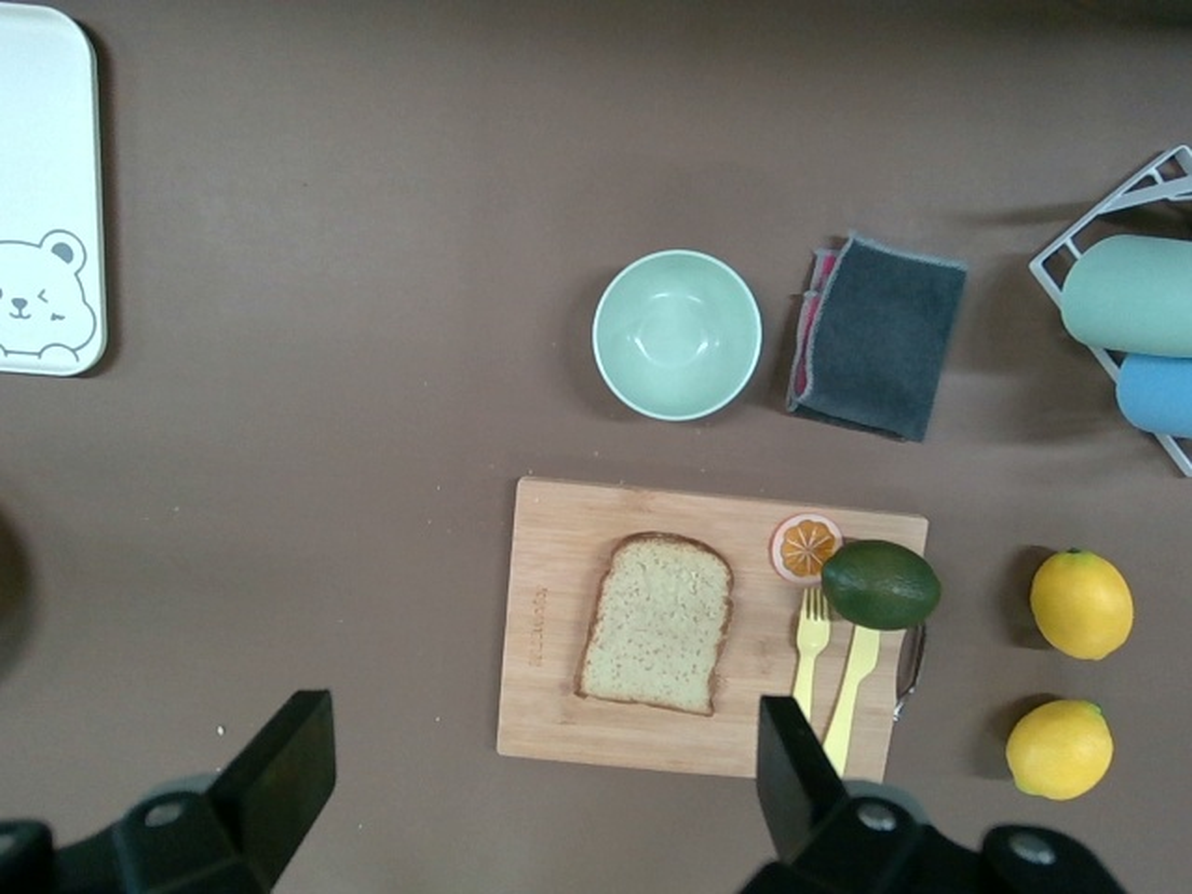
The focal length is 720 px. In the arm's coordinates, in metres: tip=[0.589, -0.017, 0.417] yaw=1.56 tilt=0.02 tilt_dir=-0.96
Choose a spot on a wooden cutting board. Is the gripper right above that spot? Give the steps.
Wooden cutting board: at (568, 526)
Where the gripper would land: (588, 459)
Gap right in the picture ≈ -0.016 m
Gap up in the picture ≈ -0.052 m
Picture right, in the arm's axes = (cos(yaw), sin(yaw)) = (cos(1.56), sin(1.56)) = (0.011, 1.000)
Picture up, in the arm's axes = (-sin(yaw), cos(yaw)) = (-1.000, 0.011)
Move = gap right × picture right + gap up × picture up = -0.016 × (0.011, 1.000) + (-0.052) × (-1.000, 0.011) = (0.052, -0.017) m
Goal = tip + move = (0.589, -0.017) + (0.052, -0.017) = (0.641, -0.034) m
Length of the move = √(0.052² + (-0.017)²) = 0.055 m
Lined up (within 0.02 m)? 0.055 ≥ 0.02, so no
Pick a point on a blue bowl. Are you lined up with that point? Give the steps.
Blue bowl: at (677, 326)
Where the gripper would land: (588, 459)
Gap right in the picture ≈ 0.070 m
Gap up in the picture ≈ 0.103 m
Picture right, in the arm's axes = (cos(yaw), sin(yaw)) = (cos(1.56), sin(1.56)) = (0.011, 1.000)
Picture up, in the arm's axes = (-sin(yaw), cos(yaw)) = (-1.000, 0.011)
Move = gap right × picture right + gap up × picture up = 0.070 × (0.011, 1.000) + 0.103 × (-1.000, 0.011) = (-0.102, 0.071) m
Goal = tip + move = (0.589, -0.017) + (-0.102, 0.071) = (0.487, 0.054) m
Length of the move = √((-0.102)² + 0.071²) = 0.124 m
Lined up (within 0.02 m)? 0.124 ≥ 0.02, so no
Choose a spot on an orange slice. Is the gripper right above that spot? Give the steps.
Orange slice: at (805, 541)
Where the gripper would land: (588, 459)
Gap right in the picture ≈ 0.171 m
Gap up in the picture ≈ -0.066 m
Picture right, in the arm's axes = (cos(yaw), sin(yaw)) = (cos(1.56), sin(1.56)) = (0.011, 1.000)
Picture up, in the arm's axes = (-sin(yaw), cos(yaw)) = (-1.000, 0.011)
Move = gap right × picture right + gap up × picture up = 0.171 × (0.011, 1.000) + (-0.066) × (-1.000, 0.011) = (0.068, 0.170) m
Goal = tip + move = (0.589, -0.017) + (0.068, 0.170) = (0.657, 0.153) m
Length of the move = √(0.068² + 0.170²) = 0.183 m
Lined up (within 0.02 m)? 0.183 ≥ 0.02, so no
